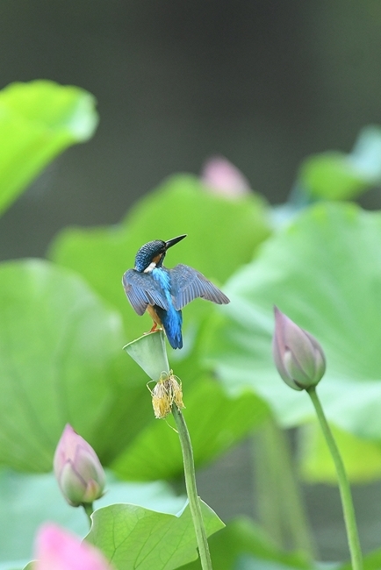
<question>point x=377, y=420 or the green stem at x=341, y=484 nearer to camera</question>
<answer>The green stem at x=341, y=484 is closest.</answer>
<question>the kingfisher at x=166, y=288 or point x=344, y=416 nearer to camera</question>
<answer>The kingfisher at x=166, y=288 is closest.</answer>
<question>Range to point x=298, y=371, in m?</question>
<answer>I'd say 1.477 meters.</answer>
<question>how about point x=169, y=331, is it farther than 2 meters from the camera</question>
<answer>No.</answer>
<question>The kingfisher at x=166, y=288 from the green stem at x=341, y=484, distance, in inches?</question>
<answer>It comes to 13.3 inches.</answer>
